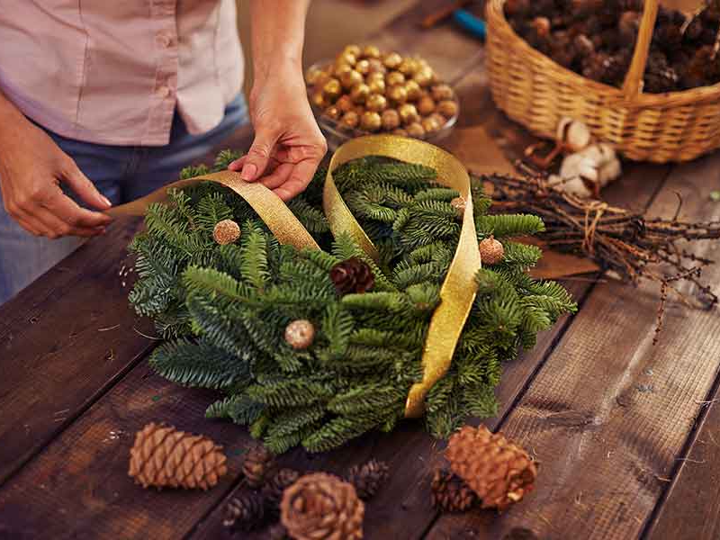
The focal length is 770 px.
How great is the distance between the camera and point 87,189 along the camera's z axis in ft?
3.34

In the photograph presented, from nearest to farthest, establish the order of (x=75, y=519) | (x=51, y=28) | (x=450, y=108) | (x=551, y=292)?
(x=75, y=519) < (x=551, y=292) < (x=51, y=28) < (x=450, y=108)

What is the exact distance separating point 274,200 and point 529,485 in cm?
43

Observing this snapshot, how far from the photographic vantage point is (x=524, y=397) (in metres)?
0.89

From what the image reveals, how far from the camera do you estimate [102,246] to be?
1.07 metres

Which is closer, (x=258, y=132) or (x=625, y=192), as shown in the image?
(x=258, y=132)

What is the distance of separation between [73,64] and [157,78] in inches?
4.7

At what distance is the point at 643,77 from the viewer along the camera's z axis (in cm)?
122

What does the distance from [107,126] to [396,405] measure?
65 cm

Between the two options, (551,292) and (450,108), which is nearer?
(551,292)

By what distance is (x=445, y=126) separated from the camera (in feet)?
4.23

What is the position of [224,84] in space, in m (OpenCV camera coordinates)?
(-0.23, -0.31, 1.30)

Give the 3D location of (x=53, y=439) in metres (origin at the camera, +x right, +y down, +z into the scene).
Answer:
(-0.32, 0.18, 0.81)

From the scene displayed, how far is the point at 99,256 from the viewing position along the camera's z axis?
1.05m

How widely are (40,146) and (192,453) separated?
498 millimetres

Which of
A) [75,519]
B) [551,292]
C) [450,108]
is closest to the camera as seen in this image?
[75,519]

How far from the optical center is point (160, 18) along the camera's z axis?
1104mm

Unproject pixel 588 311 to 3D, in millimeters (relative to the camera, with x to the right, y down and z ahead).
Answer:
(301, 55, 1022)

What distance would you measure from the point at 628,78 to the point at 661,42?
173mm

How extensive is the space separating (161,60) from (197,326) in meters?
0.52

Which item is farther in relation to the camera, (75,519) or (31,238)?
(31,238)

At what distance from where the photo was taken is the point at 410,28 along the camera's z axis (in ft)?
5.19

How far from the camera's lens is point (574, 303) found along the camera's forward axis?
90 cm
